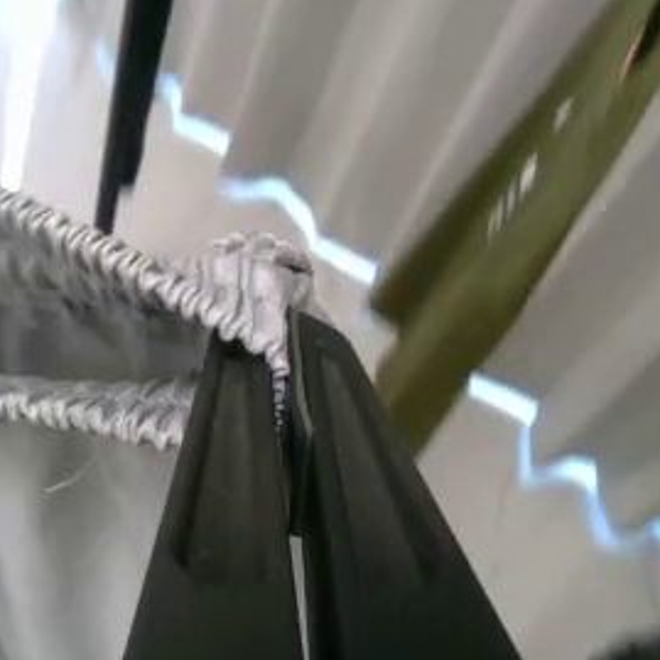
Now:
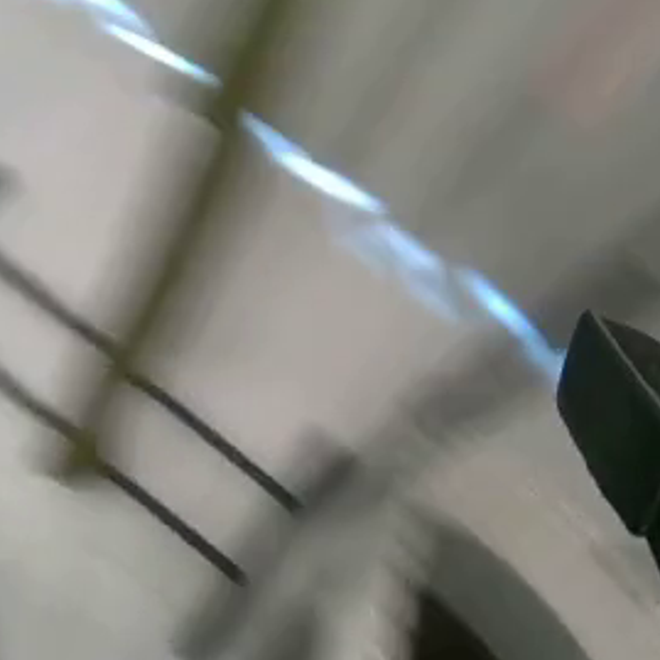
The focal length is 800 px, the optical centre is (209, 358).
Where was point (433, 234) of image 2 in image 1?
[583, 443]
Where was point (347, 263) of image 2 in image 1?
[488, 463]
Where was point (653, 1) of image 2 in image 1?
out of view
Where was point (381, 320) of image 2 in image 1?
[522, 527]
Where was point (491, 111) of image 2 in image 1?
[654, 327]
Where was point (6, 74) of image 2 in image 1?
[173, 249]
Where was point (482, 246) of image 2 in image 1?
[637, 463]
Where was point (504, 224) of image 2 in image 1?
out of view
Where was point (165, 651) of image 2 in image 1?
out of view
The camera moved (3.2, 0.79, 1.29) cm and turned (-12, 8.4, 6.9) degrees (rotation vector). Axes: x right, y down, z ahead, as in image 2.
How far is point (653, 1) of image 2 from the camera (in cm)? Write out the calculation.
Match in image 1: out of view, so can't triangulate
Depth by eye: about 99.1 cm
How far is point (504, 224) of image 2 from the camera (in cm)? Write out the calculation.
Match in image 1: out of view, so can't triangulate
Depth by eye: about 133.3 cm
